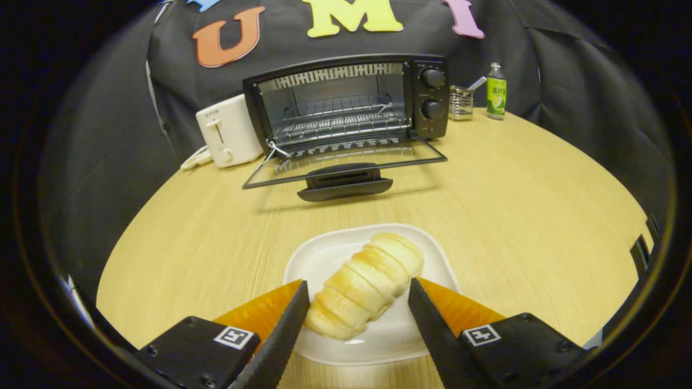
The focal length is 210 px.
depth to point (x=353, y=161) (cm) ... 33
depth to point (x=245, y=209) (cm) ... 27
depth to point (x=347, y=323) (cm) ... 11
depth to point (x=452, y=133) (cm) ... 40
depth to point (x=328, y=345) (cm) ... 11
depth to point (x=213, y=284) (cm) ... 17
